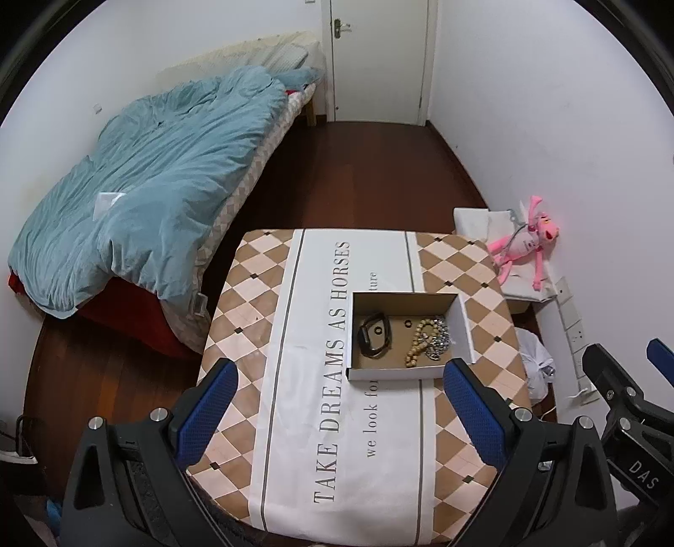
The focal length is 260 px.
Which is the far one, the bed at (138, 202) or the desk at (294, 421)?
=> bed
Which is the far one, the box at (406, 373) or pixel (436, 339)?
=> pixel (436, 339)
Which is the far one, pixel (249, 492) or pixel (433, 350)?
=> pixel (433, 350)
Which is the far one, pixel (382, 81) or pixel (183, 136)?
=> pixel (382, 81)
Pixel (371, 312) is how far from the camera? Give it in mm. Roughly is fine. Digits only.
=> 429
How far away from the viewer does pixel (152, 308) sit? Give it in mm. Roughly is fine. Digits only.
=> 486
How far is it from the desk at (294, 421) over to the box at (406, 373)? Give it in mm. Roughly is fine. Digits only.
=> 177
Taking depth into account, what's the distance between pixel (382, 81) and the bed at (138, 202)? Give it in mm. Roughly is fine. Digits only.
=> 2193
